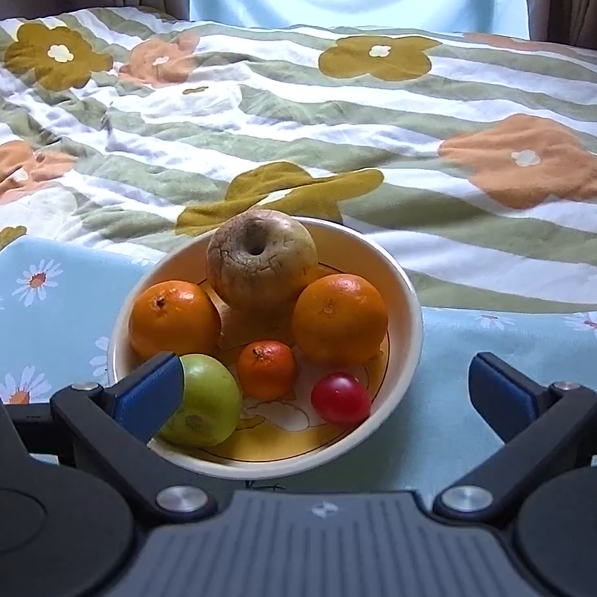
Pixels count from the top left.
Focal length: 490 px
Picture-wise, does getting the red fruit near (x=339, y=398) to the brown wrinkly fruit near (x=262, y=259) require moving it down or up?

up

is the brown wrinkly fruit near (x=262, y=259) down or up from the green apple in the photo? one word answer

up

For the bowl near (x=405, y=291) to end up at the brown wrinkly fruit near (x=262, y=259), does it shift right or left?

left

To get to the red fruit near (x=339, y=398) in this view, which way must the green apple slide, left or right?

right

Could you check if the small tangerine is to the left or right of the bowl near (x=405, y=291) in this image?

left

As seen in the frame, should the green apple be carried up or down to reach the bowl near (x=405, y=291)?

up

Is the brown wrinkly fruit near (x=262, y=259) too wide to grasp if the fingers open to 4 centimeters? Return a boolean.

True

